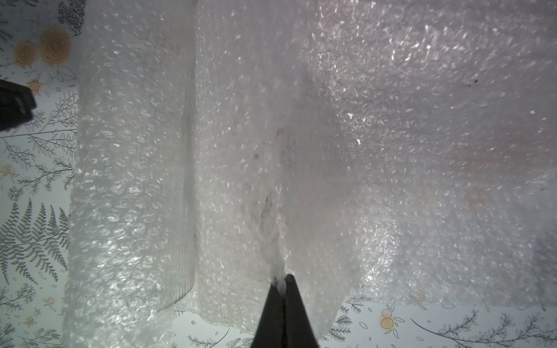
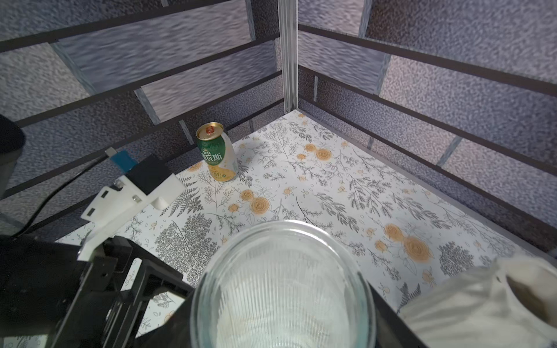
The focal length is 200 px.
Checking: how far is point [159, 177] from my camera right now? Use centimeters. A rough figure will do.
19 cm or so.

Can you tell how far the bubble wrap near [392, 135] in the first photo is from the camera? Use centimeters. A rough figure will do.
About 18 cm.

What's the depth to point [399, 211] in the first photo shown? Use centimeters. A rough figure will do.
19 cm or so.

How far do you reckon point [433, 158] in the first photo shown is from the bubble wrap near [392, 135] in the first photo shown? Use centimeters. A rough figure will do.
Around 4 cm.

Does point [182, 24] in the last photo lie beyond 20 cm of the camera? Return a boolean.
true

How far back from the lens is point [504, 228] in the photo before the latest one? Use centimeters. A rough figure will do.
Its depth is about 19 cm.

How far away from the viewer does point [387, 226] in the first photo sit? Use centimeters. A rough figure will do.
That's 20 cm.

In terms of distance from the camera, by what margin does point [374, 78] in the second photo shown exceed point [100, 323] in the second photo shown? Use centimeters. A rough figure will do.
The gap is 29 cm.

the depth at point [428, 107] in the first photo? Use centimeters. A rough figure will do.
Point [428, 107] in the first photo sits about 18 cm away.

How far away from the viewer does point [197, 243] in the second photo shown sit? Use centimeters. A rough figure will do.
Depth: 36 cm.

